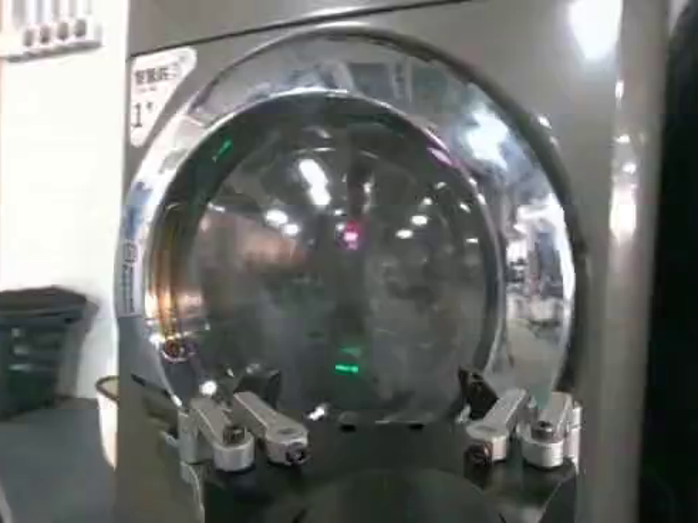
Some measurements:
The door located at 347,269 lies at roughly 582 mm from the camera.
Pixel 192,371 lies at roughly 600 mm from the camera.
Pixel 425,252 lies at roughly 545 mm from the camera.
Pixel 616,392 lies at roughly 436 mm from the camera.
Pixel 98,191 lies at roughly 1781 mm from the camera.
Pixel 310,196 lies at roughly 592 mm from the camera.
